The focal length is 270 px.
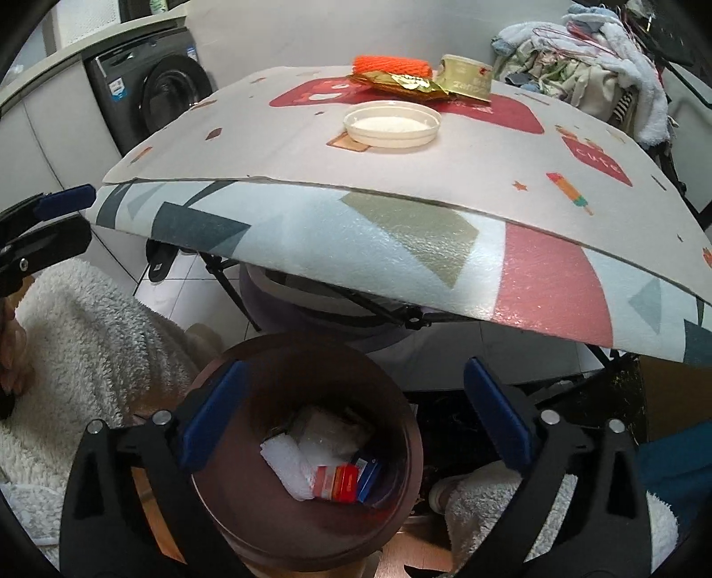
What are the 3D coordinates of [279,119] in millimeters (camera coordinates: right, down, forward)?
(-91, -193, 270)

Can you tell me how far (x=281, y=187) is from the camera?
18.3cm

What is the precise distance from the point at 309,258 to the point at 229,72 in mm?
1399

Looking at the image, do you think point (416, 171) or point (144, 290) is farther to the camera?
point (144, 290)

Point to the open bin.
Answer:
(312, 538)

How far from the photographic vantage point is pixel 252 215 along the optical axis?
0.17 m

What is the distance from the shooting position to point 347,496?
315 mm

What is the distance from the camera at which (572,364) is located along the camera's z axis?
1.793 feet

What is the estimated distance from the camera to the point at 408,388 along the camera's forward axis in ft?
1.90

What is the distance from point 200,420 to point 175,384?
375 mm

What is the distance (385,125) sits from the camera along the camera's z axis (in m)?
0.23

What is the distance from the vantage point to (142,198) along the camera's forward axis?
0.705 ft

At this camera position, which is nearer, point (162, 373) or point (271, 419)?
point (162, 373)

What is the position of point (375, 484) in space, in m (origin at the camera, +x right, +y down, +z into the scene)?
(0.028, 0.298, 0.327)

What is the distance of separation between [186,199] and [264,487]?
41.2 centimetres

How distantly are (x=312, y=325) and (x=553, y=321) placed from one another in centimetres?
43.2

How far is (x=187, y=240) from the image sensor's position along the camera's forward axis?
0.582 feet

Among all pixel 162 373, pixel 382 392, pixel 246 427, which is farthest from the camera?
pixel 246 427
